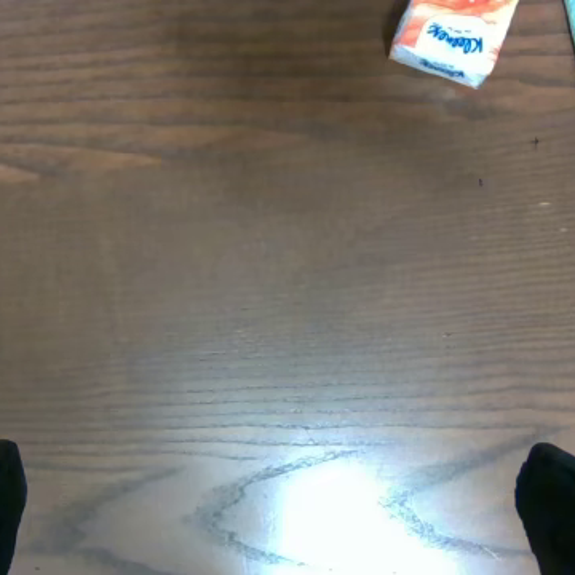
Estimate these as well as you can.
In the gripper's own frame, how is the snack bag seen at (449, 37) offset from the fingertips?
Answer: right: 94 mm / up: 72 mm / forward: 226 mm
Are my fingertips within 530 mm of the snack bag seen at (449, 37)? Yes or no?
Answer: yes
